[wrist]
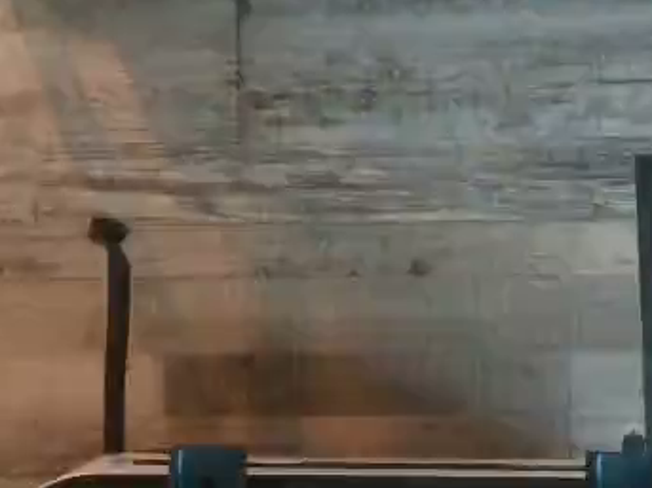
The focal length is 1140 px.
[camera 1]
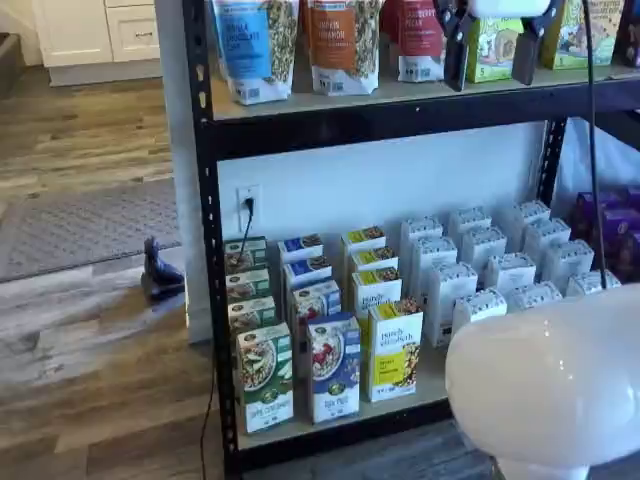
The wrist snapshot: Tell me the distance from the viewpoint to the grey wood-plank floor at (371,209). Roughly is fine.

99 cm

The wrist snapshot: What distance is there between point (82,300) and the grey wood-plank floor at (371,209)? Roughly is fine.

26 cm

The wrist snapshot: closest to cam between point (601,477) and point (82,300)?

point (601,477)

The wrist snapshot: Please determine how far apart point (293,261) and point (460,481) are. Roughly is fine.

37 cm

